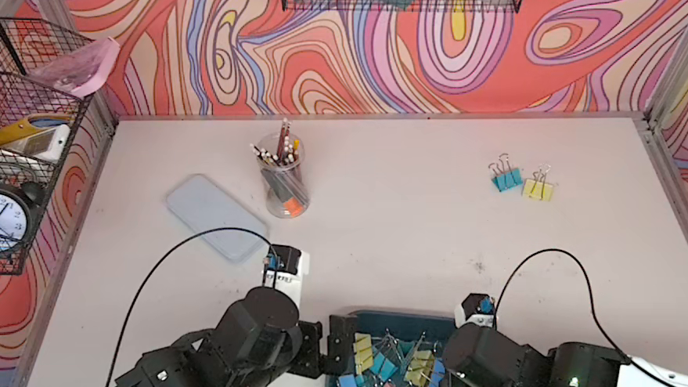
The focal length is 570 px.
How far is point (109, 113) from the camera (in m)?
1.23
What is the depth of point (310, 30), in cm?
110.0
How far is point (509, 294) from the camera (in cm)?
71.7
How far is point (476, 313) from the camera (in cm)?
71.0
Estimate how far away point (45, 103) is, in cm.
79.5
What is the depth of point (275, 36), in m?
1.12
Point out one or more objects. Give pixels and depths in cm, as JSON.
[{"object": "clear cup with pens", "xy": [279, 160], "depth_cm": 94.8}, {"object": "pink plastic item", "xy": [81, 71], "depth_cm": 78.6}, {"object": "yellow white box", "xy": [46, 136], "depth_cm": 75.6}]
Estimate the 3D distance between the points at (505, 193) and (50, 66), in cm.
81.0
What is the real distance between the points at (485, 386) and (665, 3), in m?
0.84
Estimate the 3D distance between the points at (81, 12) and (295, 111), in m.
0.45
